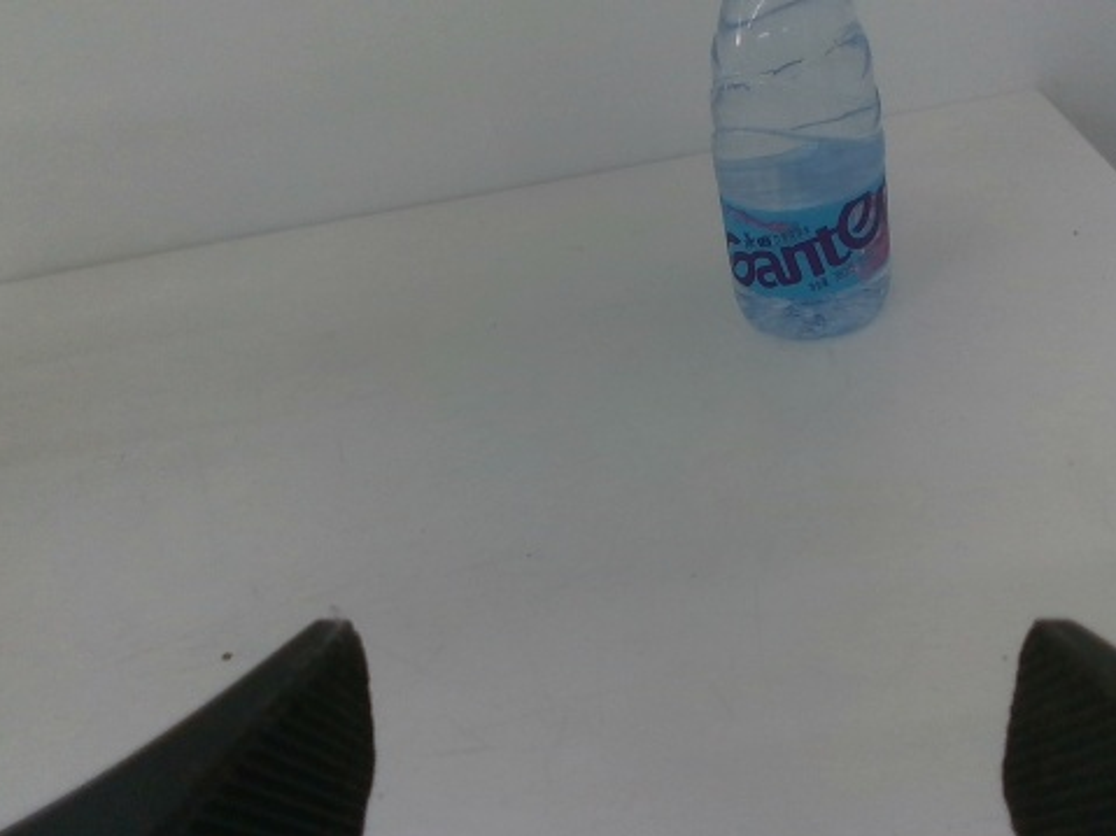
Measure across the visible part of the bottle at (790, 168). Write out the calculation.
Physical size ≈ 6.1 cm
Opposite edges: (717, 172), (882, 163)
Size in pixels = sqrt((882 - 717)^2 + (172 - 163)^2) = 165 px
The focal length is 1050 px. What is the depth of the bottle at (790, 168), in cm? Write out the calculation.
Depth = focal length * physical size / size in pixels = 1050 * 6.1 / 165 = 38.8 cm
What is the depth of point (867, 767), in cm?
27.1
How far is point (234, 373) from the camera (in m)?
0.498
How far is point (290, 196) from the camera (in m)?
0.630
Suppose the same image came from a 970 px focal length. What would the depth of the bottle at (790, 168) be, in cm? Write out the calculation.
Depth = focal length * physical size / size in pixels = 970 * 6.1 / 165 = 35.9 cm
